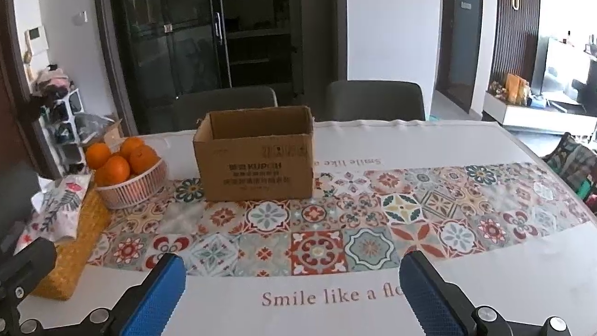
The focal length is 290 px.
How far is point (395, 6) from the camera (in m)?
1.388
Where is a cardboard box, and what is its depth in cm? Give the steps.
Pixel: (252, 154)
Opposite edges: (195, 155), (312, 152)
Size in the image = sqrt((312 - 195)^2 + (155 - 152)^2) = 117 px
Real size: about 22.6 cm
Distance = focal length * real size / size in the image = 290 * 22.6 / 117 = 56.0 cm
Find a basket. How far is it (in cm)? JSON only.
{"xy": [138, 189], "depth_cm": 59.0}
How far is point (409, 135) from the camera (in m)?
0.825
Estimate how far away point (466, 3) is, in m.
2.663
